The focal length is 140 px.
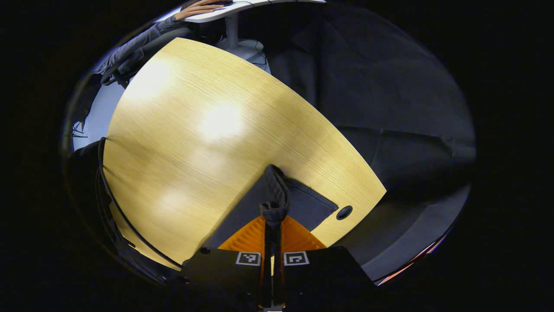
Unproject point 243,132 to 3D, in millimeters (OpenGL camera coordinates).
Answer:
(-48, 43, -198)

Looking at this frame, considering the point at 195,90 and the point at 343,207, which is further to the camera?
the point at 343,207

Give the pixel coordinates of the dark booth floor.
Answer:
[402, 234]

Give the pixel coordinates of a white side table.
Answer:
(242, 6)

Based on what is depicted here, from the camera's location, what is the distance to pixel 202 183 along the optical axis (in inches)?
8.34

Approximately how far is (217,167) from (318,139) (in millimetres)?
176

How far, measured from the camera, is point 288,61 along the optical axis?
0.67 metres

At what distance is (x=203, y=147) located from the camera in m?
0.19

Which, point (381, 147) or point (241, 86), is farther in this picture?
point (381, 147)

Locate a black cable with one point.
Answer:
(116,204)

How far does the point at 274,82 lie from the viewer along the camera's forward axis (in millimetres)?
180

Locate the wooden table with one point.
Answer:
[186, 130]

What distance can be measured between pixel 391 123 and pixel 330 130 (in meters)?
0.41

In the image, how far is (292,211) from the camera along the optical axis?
0.27 m

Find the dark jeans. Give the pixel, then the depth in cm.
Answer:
(303,203), 26.7 cm

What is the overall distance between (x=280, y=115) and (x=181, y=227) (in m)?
0.35

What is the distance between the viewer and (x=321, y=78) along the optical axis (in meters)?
0.56

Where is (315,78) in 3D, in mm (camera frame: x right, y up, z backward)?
(215, 493, -613)

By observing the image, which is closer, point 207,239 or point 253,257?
point 253,257

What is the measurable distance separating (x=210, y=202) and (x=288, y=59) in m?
0.93

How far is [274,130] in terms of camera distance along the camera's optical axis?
0.679 feet

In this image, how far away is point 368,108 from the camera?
1.478 feet
